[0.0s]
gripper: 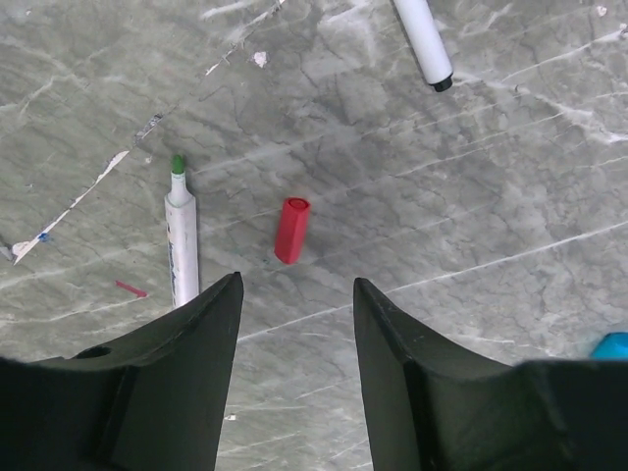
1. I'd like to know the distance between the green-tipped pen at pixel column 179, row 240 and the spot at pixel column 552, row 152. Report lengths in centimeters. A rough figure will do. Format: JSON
{"value_cm": 18}
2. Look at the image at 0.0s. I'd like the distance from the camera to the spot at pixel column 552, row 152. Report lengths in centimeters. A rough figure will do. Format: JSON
{"value_cm": 18}
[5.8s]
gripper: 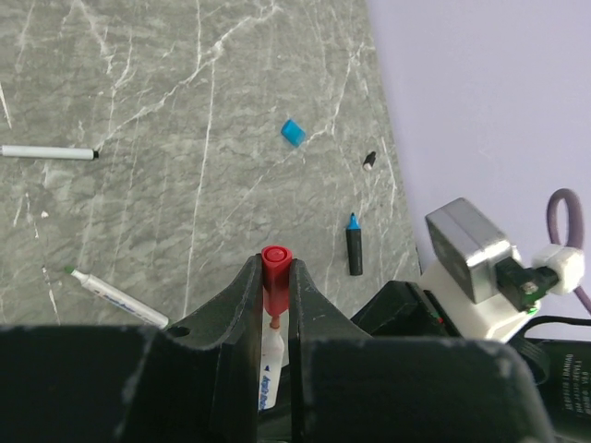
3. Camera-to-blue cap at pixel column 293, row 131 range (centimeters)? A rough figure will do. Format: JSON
{"value_cm": 51}
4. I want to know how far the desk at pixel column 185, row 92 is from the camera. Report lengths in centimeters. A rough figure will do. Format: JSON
{"value_cm": 41}
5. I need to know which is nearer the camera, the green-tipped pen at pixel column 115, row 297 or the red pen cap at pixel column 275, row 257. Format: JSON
{"value": "red pen cap"}
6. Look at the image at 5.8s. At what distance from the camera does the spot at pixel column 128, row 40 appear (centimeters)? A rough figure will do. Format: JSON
{"value_cm": 37}
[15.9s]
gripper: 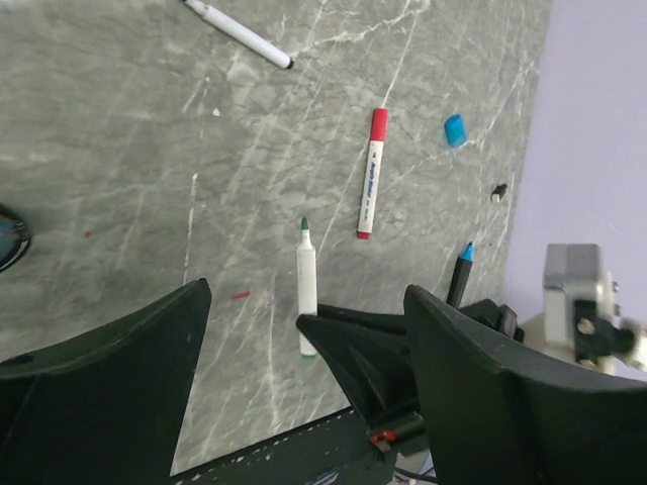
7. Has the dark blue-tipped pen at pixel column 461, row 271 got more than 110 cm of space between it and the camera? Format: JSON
{"value": false}
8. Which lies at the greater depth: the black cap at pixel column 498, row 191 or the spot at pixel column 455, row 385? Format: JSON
{"value": "black cap at pixel column 498, row 191"}
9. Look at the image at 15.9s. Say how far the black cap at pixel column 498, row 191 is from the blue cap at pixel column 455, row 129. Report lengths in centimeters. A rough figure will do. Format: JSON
{"value_cm": 19}
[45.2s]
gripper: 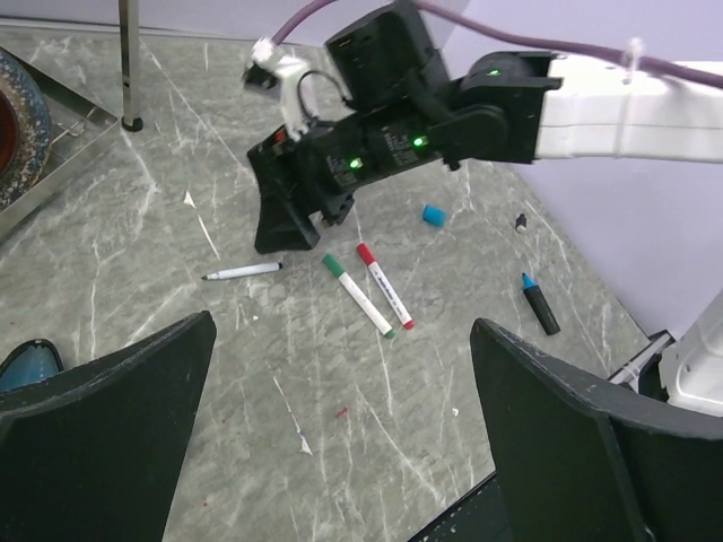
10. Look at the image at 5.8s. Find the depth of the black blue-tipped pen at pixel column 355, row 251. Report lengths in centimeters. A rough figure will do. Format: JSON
{"value_cm": 57}
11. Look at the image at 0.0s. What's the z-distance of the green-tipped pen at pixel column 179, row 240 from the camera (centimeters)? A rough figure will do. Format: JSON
{"value_cm": 17}
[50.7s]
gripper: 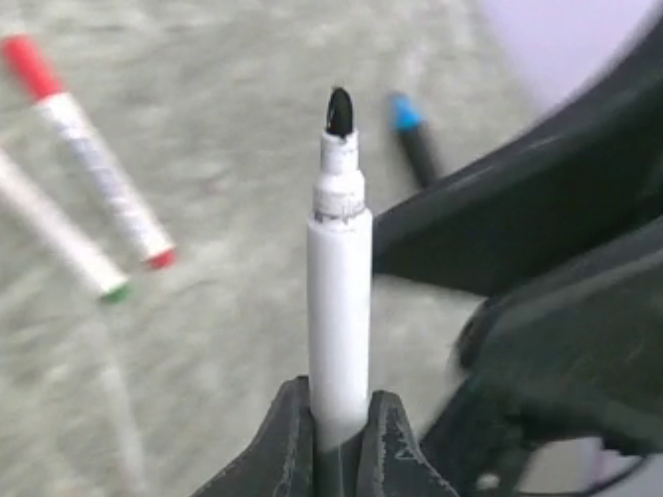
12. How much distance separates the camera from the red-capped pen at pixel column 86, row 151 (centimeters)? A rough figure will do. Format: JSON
{"value_cm": 37}
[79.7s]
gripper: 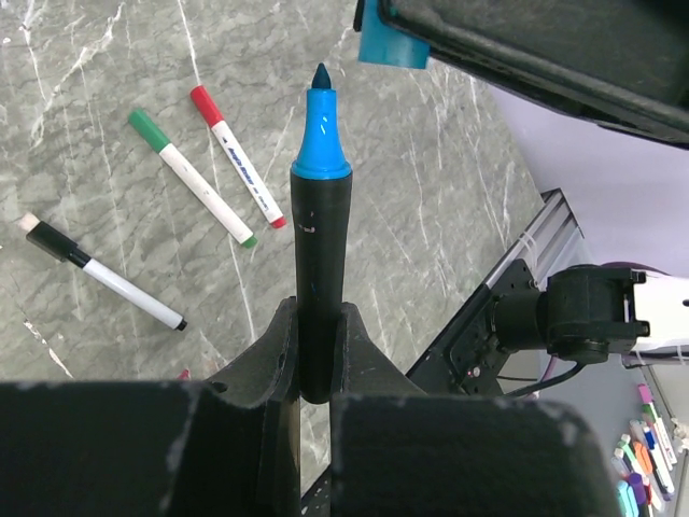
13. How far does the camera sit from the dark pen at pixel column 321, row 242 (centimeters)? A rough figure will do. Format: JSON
{"value_cm": 11}
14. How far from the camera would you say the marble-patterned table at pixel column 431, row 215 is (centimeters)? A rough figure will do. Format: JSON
{"value_cm": 47}
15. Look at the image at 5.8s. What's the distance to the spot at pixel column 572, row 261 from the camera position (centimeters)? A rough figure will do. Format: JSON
{"value_cm": 16}
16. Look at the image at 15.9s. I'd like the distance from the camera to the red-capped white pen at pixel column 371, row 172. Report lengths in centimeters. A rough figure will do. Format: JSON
{"value_cm": 37}
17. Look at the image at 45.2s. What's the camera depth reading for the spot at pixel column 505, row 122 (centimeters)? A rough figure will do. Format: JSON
{"value_cm": 30}
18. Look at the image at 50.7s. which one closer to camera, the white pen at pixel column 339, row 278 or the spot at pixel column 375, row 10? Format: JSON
{"value": "white pen at pixel column 339, row 278"}
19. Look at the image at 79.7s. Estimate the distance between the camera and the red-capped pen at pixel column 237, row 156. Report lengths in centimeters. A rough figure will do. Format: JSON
{"value_cm": 33}
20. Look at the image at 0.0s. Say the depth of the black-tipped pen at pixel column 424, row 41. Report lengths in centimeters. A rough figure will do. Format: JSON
{"value_cm": 14}
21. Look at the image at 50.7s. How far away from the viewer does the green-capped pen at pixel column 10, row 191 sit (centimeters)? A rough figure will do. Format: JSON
{"value_cm": 35}
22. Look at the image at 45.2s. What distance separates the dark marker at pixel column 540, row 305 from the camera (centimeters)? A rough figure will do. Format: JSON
{"value_cm": 63}
